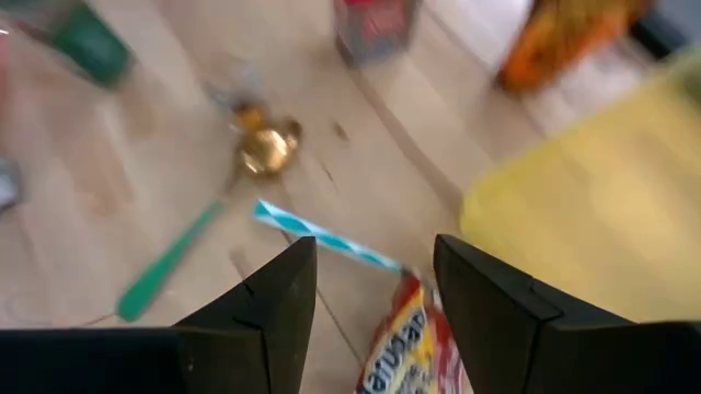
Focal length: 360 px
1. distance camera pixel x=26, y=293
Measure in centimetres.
Around 26.9 cm.
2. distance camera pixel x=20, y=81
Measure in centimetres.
Around 32.5 cm.
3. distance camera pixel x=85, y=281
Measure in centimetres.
Around 27.1 cm.
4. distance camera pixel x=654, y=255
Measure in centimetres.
Around 26.9 cm.
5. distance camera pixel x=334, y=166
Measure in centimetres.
Around 29.5 cm.
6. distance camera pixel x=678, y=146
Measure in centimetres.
Around 29.4 cm.
